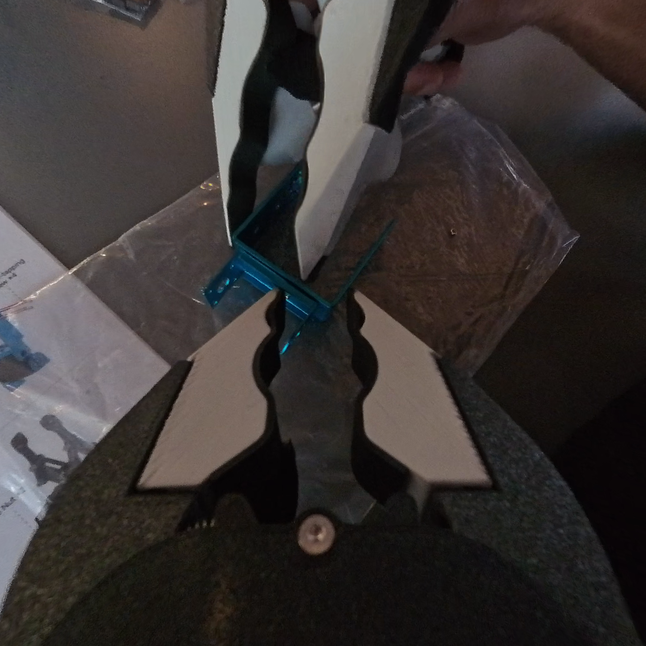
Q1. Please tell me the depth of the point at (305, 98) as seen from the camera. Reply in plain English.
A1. Somewhere near 0.152 m.

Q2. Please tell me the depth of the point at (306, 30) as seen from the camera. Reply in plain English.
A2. Somewhere near 0.139 m.

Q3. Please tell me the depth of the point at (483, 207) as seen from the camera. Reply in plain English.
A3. Somewhere near 0.202 m.

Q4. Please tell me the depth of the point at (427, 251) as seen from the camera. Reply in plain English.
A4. Somewhere near 0.188 m.

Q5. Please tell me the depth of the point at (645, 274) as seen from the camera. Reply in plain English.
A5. Somewhere near 0.207 m.

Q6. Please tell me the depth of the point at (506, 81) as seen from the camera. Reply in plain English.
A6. Somewhere near 0.234 m.

